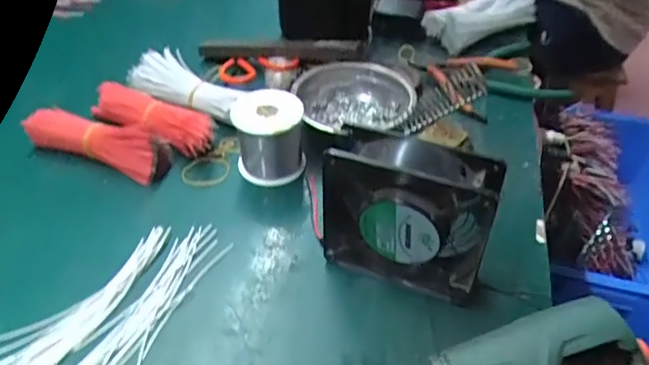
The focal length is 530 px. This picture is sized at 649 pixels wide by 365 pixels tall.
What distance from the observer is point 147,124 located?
54.0 centimetres

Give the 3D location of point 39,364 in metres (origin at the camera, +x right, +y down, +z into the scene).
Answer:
(-0.199, 0.127, 0.367)

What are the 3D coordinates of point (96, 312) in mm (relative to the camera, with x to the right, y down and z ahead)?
(-172, 98, 398)

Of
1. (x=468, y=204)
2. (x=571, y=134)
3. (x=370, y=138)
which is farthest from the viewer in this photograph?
(x=571, y=134)

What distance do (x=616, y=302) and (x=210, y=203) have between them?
0.697m

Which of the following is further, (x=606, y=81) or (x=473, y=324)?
(x=606, y=81)

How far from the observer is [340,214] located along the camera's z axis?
40.2 cm

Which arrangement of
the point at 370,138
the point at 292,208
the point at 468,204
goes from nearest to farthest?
the point at 468,204 → the point at 370,138 → the point at 292,208

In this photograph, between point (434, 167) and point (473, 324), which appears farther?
point (473, 324)

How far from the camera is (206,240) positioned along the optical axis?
456 mm

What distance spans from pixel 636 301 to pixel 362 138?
2.253ft

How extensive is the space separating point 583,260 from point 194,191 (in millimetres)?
641

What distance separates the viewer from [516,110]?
0.601 metres

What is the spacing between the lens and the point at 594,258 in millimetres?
851

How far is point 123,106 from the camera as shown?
0.566m

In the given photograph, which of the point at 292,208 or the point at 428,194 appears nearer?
the point at 428,194

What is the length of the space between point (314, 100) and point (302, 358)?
316 millimetres

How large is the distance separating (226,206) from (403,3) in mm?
466

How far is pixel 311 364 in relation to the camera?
1.223 feet

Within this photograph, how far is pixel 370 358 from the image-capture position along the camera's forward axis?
1.243ft

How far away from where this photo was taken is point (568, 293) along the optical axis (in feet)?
2.678

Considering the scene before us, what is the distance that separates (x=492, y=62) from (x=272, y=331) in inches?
16.22

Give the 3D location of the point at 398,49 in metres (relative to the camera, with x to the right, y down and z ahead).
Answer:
(0.100, -0.180, 0.714)
